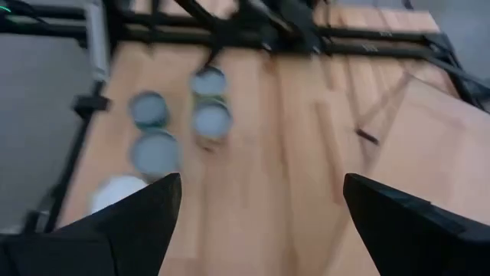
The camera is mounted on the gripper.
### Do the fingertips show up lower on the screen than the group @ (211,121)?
yes

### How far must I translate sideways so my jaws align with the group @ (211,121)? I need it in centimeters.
6.0 centimeters to the left

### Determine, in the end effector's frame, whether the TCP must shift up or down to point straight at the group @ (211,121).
down

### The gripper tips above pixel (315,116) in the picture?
no

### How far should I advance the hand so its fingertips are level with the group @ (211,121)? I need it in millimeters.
~273 millimeters

